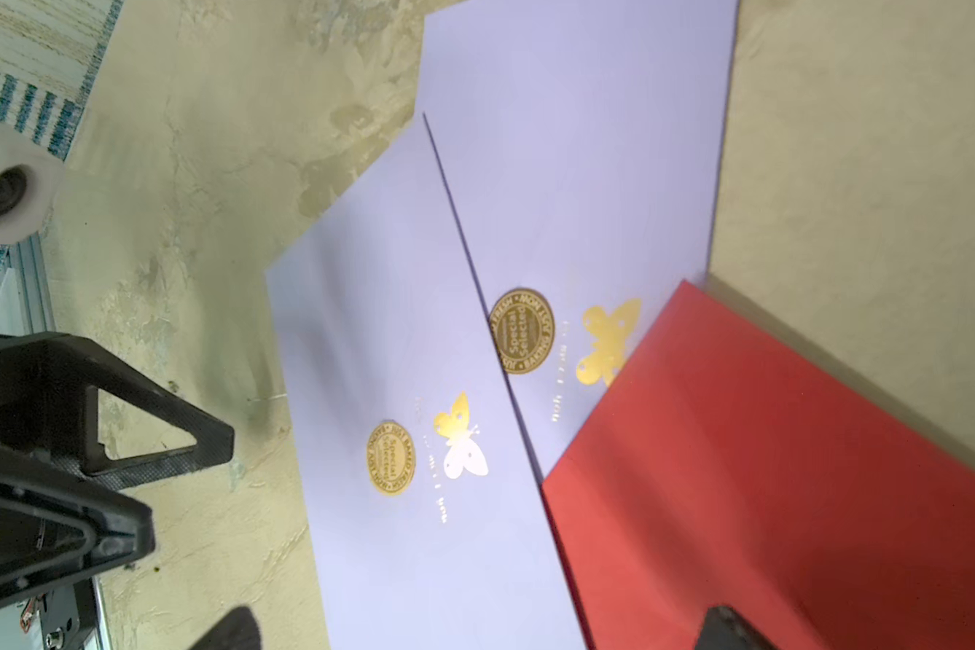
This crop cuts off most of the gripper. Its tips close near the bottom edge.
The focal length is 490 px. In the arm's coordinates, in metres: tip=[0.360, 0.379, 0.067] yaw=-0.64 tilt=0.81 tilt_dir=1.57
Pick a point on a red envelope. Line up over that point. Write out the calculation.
Red envelope: pixel (846, 509)
Where the gripper would land: (575, 589)
Error right in the picture ≈ 0.063 m
Error up in the picture ≈ 0.024 m
Picture right, in the arm's axes = (cos(yaw), sin(yaw)) = (cos(-0.64), sin(-0.64)) = (0.802, -0.597)
Picture up, in the arm's axes = (-sin(yaw), cos(yaw)) = (0.597, 0.802)
Move = error right * picture right + error up * picture up = 0.063 * (0.802, -0.597) + 0.024 * (0.597, 0.802) = (0.065, -0.018) m
Target = tip + move = (0.360, 0.379) + (0.065, -0.018) = (0.425, 0.361) m
Distance to move = sqrt(0.065^2 + (-0.018)^2) = 0.067 m
Already lined up (within 0.02 m)? 0.067 >= 0.02, so no
